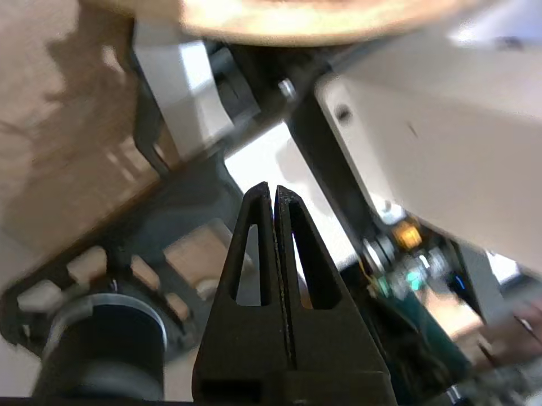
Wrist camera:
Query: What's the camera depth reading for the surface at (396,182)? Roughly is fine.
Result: 28cm
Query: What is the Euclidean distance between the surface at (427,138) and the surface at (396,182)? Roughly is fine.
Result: 8cm
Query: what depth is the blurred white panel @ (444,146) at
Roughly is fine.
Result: 20cm
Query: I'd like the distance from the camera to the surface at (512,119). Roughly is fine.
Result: 15cm
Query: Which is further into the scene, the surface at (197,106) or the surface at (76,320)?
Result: the surface at (197,106)
